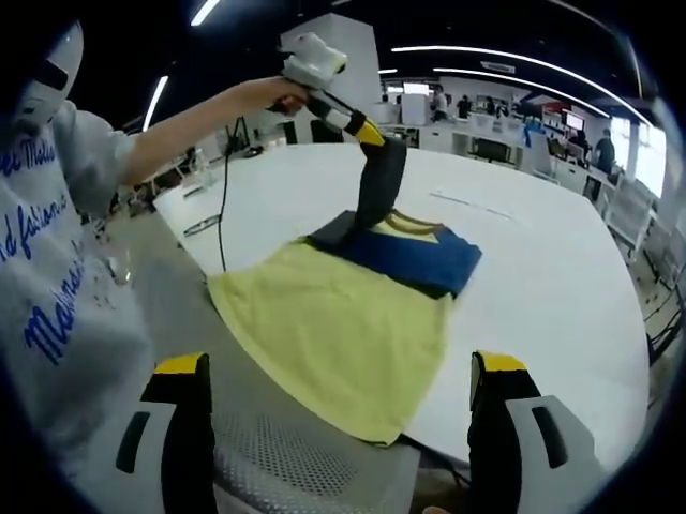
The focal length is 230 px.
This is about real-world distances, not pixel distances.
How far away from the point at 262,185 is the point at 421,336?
0.82 meters

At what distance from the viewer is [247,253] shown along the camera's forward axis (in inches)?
18.58

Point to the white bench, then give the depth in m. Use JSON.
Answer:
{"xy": [535, 268], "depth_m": 0.321}

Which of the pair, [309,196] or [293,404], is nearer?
[293,404]

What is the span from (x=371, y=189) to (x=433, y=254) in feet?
0.54

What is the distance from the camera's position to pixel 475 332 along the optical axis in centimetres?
25.6

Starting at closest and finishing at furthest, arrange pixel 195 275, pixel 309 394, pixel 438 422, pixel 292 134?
pixel 438 422 → pixel 309 394 → pixel 195 275 → pixel 292 134

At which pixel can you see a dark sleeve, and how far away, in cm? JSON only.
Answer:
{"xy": [375, 189], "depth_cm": 33.3}

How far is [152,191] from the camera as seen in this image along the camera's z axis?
12.391 feet

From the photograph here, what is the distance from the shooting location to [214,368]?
243 mm

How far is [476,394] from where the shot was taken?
0.07 m

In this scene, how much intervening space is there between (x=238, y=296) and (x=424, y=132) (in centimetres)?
246.8

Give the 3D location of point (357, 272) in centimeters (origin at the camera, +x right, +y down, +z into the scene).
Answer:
(2.9, 2.6, 38.1)

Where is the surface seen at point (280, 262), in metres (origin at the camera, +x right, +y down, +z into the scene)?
(-0.115, 0.012, 0.424)

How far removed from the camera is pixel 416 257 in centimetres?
38.6

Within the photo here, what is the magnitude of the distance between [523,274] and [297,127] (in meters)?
3.50

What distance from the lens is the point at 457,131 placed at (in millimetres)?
1883

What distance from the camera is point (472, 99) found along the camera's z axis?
428.7 cm

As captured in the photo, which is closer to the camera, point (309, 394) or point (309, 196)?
point (309, 394)

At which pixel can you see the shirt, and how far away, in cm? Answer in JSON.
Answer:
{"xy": [343, 320], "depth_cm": 30.4}
